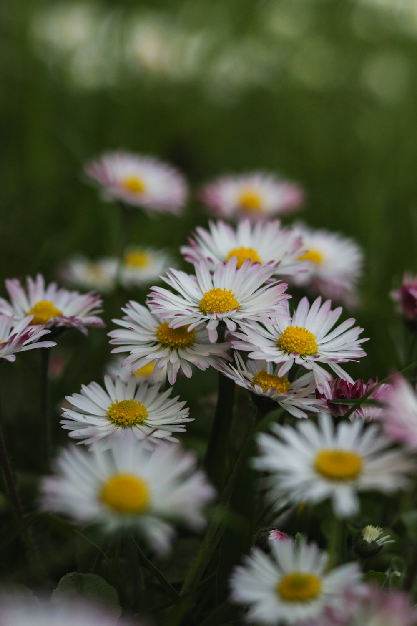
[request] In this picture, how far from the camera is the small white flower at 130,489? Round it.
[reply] Around 13 centimeters.
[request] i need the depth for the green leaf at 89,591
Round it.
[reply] It's 16 centimeters away.
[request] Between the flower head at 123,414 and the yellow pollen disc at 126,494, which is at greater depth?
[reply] The flower head, it's more distant.
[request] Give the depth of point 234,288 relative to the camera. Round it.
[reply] About 18 centimeters.
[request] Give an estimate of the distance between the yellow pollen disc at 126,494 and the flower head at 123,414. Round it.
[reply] 4 centimeters or so.
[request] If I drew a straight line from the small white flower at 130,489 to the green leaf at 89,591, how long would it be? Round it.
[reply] I'd say 4 centimeters.
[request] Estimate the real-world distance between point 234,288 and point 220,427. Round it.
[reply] Looks like 3 centimeters.
